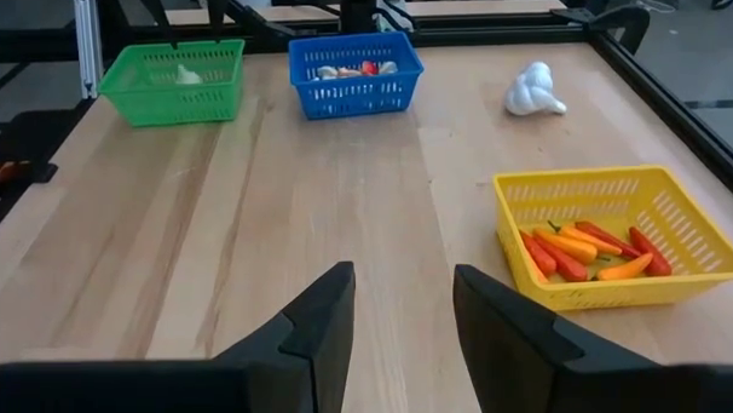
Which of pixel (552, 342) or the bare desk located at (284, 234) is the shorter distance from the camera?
Pixel (552, 342) is closer to the camera.
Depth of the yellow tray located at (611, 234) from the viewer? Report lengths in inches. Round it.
Roughly 14 inches from the viewpoint.
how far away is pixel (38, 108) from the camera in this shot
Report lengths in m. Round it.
1.99 meters.
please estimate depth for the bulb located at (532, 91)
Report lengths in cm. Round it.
It's 45 centimeters away.
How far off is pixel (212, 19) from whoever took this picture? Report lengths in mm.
Somewhere near 443 millimeters.
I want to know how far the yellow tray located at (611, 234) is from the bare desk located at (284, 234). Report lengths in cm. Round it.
29 centimeters or so.
